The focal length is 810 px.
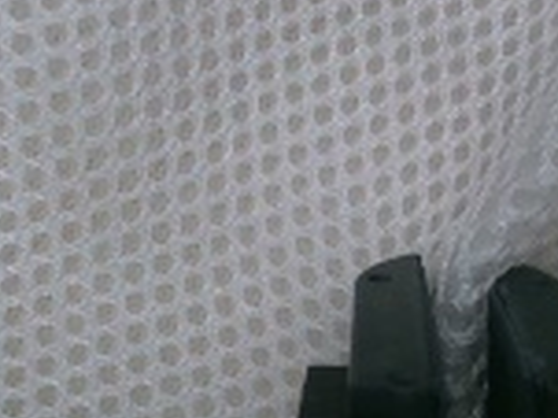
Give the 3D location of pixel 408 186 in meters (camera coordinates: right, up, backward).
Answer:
(0.016, 0.003, -0.100)

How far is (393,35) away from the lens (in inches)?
4.12

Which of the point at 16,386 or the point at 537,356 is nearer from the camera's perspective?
the point at 537,356

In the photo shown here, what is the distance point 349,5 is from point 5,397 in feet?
0.22

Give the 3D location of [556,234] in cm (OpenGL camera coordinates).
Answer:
(3.2, -0.3, -9.0)

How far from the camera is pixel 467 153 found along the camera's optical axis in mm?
99

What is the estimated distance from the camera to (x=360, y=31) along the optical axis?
0.347 feet

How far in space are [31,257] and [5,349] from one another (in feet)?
0.04

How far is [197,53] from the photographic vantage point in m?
0.11

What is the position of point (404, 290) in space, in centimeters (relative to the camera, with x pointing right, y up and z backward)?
(1.4, -0.9, -9.0)

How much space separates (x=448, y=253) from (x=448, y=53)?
2.6 centimetres

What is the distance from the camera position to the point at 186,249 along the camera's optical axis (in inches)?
4.09

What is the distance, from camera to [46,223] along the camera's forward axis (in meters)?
0.11

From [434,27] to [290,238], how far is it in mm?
33

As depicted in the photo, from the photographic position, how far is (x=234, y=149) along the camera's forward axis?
0.349 ft

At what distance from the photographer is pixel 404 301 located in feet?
0.29

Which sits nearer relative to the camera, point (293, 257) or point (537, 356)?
point (537, 356)

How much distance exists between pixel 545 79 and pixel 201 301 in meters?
0.05

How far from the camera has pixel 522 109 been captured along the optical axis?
9.7 centimetres
